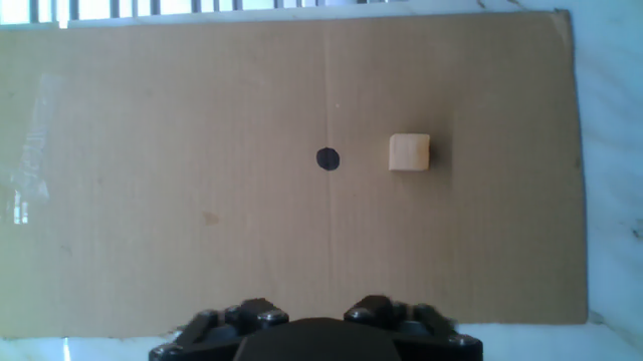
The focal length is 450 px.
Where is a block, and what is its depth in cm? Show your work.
Location: (407, 144)
Edges: (390, 152), (428, 152)
Apparent size = 428 - 390 = 38 px
True size ~ 3.2 cm
Depth = focal length * true size / apparent size = 450 * 3.2 / 38 = 37.9 cm
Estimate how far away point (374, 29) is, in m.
0.412
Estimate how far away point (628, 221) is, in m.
0.406
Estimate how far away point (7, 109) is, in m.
0.414
